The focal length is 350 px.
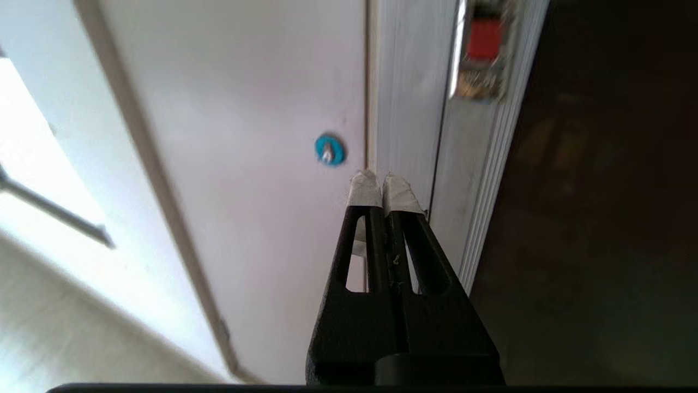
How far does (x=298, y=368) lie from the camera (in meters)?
0.92

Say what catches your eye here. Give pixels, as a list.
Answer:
- latch (484, 40)
